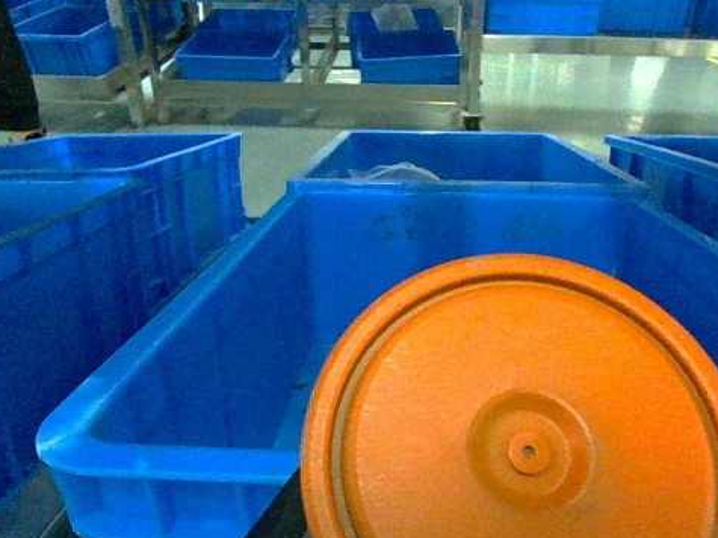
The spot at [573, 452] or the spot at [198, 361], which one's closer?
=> the spot at [573, 452]
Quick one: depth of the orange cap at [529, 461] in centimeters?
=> 6.1 centimetres
